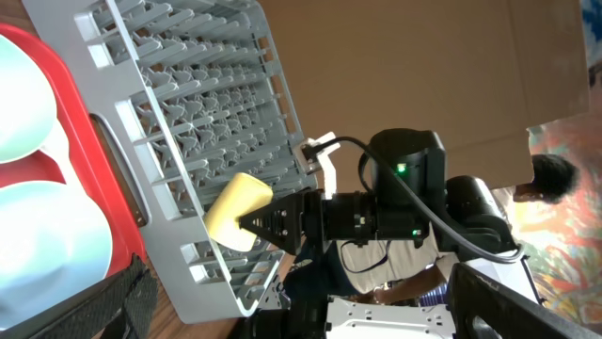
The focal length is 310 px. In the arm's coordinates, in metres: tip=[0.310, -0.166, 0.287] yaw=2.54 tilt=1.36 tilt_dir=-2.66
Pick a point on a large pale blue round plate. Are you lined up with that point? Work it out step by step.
Large pale blue round plate: at (55, 231)
Going straight down, the gripper lands: left of the picture
Error right in the picture: about 0.063 m
Error up in the picture: about 0.087 m
Picture right, in the arm's axes = (cos(yaw), sin(yaw)) = (cos(2.54), sin(2.54)) = (-0.824, 0.566)
Picture up, in the arm's axes = (-sin(yaw), cos(yaw)) = (-0.566, -0.824)
Move = error right * picture right + error up * picture up = 0.063 * (-0.824, 0.566) + 0.087 * (-0.566, -0.824) = (-0.101, -0.036) m
New position = tip + move = (0.310, -0.166) + (-0.101, -0.036) = (0.209, -0.202) m
Length of the move = sqrt((-0.101)^2 + (-0.036)^2) = 0.107 m
Lined up (within 0.02 m)? 0.107 >= 0.02, so no
